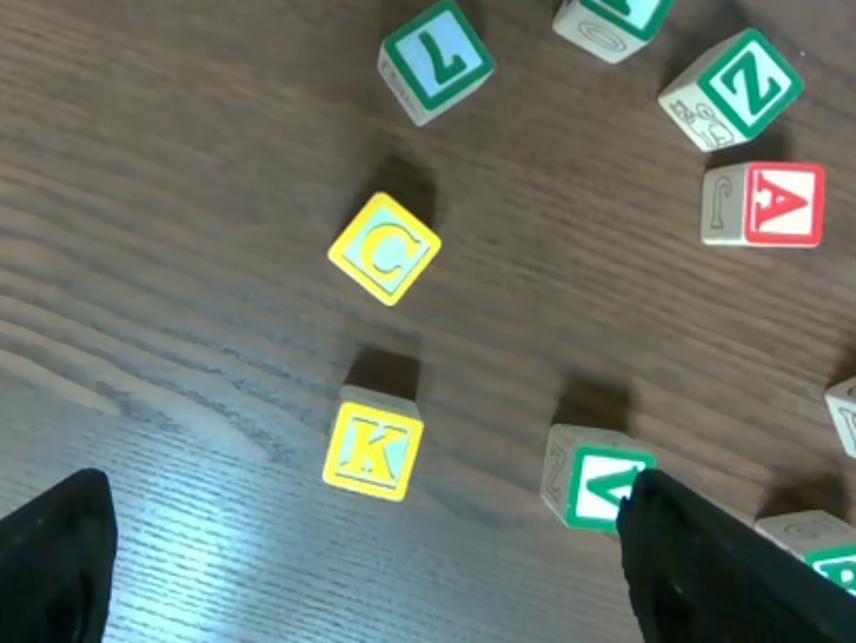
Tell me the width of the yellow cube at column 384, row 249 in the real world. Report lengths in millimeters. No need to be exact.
29
